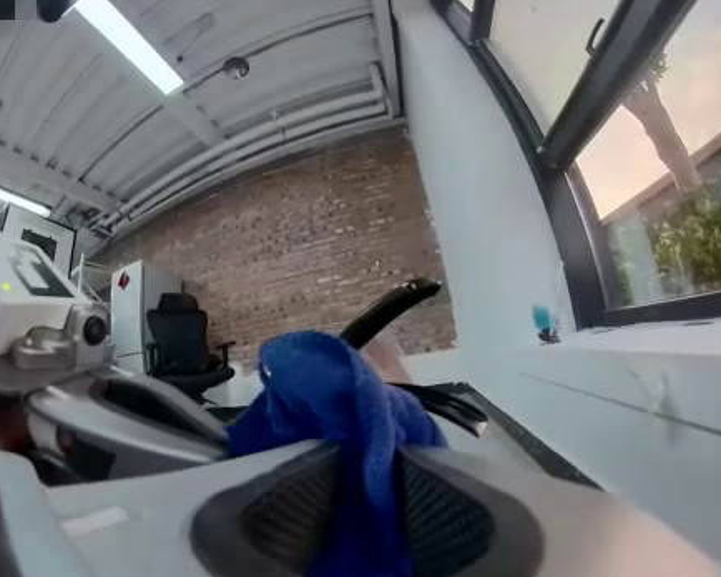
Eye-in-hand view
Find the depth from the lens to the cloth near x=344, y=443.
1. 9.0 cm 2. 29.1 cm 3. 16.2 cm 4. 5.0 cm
1.
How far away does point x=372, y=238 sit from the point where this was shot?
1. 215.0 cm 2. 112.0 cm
1.
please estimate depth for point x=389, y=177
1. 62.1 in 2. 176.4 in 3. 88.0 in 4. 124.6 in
3.
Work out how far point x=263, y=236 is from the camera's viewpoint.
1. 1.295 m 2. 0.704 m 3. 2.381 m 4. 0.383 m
3.
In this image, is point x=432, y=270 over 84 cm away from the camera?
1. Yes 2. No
1.
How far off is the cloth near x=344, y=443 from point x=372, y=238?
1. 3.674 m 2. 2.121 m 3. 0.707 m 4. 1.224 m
2.
